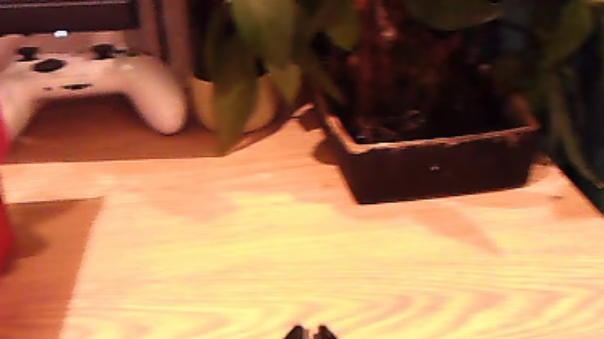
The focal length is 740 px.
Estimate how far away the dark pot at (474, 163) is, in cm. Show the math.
Real size ≈ 12.3 cm
Opposite edges: (334, 149), (535, 152)
Size in the image = √((535 - 334)² + (152 - 149)²) = 201 px
Depth = focal length × real size / size in the image = 740 × 12.3 / 201 = 45.3 cm
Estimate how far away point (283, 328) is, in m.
0.359
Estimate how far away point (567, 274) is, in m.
0.388
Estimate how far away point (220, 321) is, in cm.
36.5
